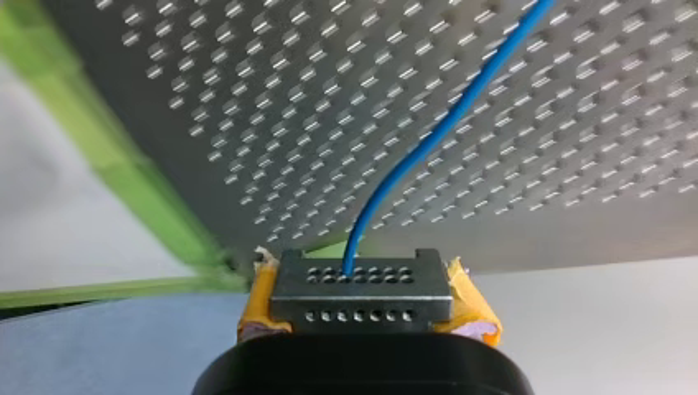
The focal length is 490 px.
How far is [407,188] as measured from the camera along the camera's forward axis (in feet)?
1.02

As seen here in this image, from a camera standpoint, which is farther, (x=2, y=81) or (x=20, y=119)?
(x=20, y=119)

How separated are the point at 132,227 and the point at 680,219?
375mm

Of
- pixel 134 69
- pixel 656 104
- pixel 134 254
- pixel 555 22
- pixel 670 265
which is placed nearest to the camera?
pixel 555 22

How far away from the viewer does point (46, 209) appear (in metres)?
0.38

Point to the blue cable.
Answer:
(428, 139)

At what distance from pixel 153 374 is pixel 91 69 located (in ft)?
1.14

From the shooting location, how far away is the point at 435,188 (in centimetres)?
30.7

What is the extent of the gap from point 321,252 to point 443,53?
7.05 inches

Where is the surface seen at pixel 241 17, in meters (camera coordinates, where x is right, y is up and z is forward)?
(-0.053, 0.093, 0.238)

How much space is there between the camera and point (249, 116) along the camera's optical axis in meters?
0.28

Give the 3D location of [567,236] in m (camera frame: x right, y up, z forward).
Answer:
(0.140, -0.016, 0.323)

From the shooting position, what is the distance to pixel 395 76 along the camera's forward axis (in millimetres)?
252

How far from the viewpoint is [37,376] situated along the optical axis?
0.52 meters

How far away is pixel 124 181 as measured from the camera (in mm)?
338

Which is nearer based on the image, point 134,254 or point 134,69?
point 134,69

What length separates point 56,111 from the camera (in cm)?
29.7

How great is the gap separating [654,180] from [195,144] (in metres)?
0.27
